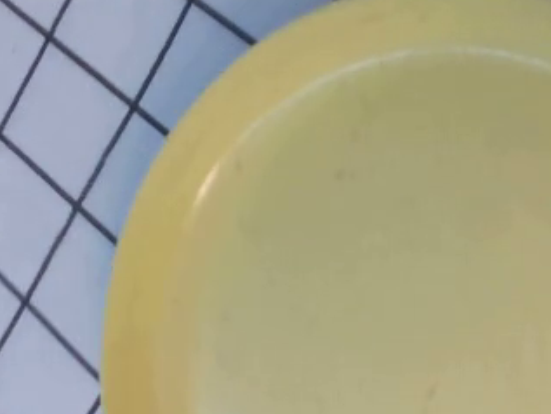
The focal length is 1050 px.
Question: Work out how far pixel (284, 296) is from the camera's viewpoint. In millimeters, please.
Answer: 332 mm

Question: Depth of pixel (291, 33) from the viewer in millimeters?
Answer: 325 mm

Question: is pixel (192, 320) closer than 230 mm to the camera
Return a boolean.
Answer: false

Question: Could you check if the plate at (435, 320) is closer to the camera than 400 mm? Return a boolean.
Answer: true

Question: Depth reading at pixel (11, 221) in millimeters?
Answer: 398 mm

